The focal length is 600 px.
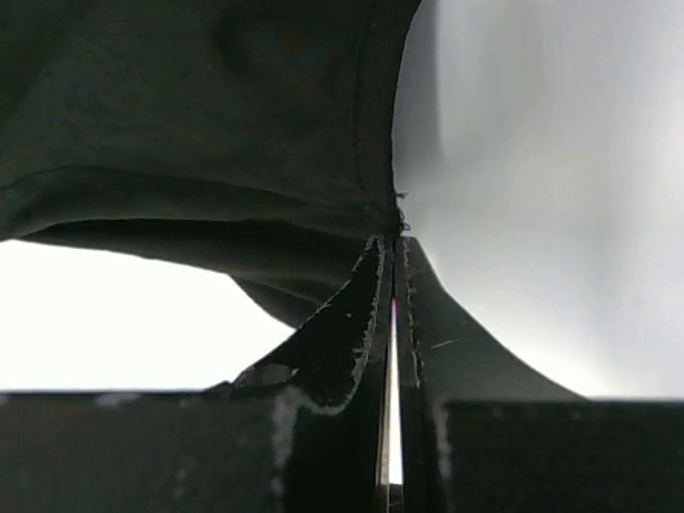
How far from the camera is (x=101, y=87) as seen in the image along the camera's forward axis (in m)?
0.202

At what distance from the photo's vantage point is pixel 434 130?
16.2 cm

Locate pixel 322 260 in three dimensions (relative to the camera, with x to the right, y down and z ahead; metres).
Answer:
(-0.007, 0.001, 0.202)

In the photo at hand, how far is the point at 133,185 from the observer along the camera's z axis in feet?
0.720

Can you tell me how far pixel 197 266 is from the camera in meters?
0.228

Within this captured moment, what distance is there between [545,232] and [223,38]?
11.3 centimetres

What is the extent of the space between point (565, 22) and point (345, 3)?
0.211ft

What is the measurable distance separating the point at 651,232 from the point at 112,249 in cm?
20.5

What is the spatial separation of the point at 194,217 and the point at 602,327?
0.484 feet

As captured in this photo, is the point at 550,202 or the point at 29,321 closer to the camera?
the point at 550,202

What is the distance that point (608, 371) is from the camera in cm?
17.1

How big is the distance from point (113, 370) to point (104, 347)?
1.3 centimetres

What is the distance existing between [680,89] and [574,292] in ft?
0.208

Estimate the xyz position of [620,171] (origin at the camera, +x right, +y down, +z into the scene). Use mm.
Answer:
(72, -22, 141)

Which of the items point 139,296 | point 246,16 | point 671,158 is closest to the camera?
point 671,158

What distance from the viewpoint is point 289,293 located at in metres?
0.216

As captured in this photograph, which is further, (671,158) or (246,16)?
(246,16)

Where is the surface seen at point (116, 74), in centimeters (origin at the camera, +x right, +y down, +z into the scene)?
(-7.7, -6.3, 19.6)

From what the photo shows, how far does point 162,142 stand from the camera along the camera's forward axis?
204 mm

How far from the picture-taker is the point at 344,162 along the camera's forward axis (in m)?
0.179

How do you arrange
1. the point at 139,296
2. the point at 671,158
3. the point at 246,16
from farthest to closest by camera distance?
the point at 139,296 → the point at 246,16 → the point at 671,158

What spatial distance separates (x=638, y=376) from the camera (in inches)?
6.53
